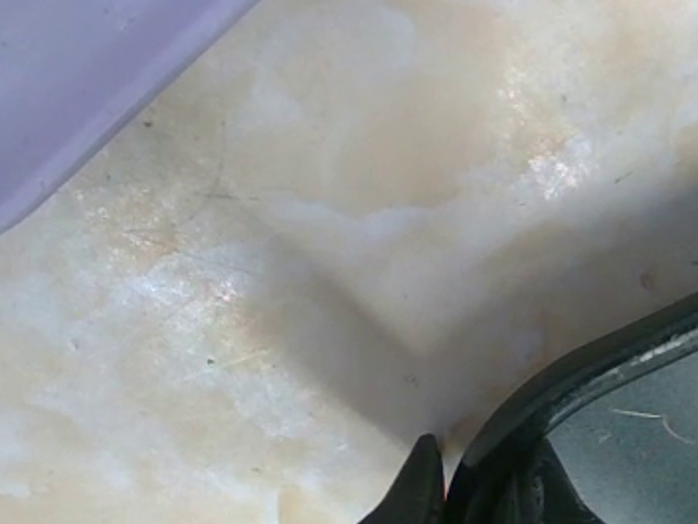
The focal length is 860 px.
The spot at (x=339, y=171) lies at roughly 0.126 m from the camera.
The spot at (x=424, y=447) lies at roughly 0.141 m from the camera.
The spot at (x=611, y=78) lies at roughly 0.119 m from the camera.
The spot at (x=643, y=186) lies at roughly 0.127 m from the camera.
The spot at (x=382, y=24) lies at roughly 0.116 m from the camera.
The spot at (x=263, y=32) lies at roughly 0.116 m from the camera.
